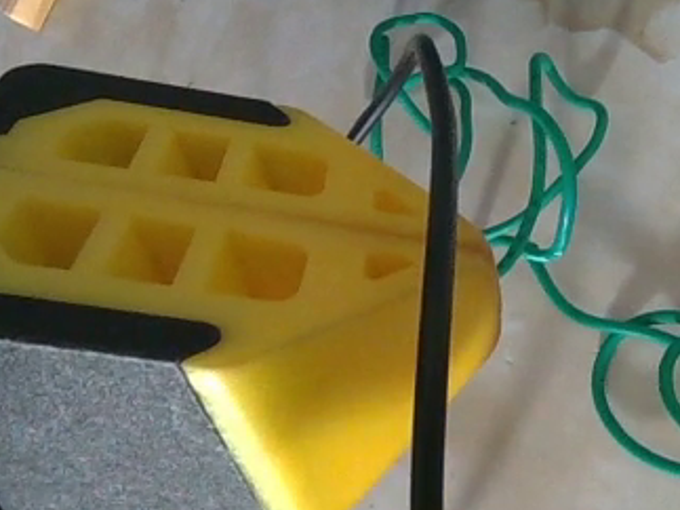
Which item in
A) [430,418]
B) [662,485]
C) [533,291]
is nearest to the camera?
[430,418]

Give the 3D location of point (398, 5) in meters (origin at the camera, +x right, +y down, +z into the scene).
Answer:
(0.018, -0.074, 0.247)

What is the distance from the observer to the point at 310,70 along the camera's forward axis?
0.869ft

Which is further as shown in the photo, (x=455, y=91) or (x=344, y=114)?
(x=344, y=114)

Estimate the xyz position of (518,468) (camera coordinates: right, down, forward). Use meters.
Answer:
(0.044, 0.052, 0.198)

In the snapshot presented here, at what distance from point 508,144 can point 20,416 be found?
15.5 centimetres

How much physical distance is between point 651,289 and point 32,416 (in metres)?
0.142

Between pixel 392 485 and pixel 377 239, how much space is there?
13.6cm

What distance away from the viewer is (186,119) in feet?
0.373

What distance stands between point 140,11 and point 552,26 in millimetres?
177

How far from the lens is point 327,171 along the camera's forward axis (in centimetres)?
11.0

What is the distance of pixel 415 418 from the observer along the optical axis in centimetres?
8.6

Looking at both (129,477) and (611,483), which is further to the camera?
(611,483)

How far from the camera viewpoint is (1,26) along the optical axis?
1.276 feet

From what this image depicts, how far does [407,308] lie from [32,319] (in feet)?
0.127

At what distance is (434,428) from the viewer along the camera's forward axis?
8.5cm

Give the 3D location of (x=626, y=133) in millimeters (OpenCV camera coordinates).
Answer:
(70, -29, 196)

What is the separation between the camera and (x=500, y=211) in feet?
0.701

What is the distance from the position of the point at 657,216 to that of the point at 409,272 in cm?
11.4

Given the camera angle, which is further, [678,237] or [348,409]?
[678,237]

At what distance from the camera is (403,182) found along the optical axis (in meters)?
0.108

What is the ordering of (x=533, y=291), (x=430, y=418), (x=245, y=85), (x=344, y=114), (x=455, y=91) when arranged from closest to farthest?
(x=430, y=418), (x=533, y=291), (x=455, y=91), (x=344, y=114), (x=245, y=85)

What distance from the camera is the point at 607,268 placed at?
193 millimetres
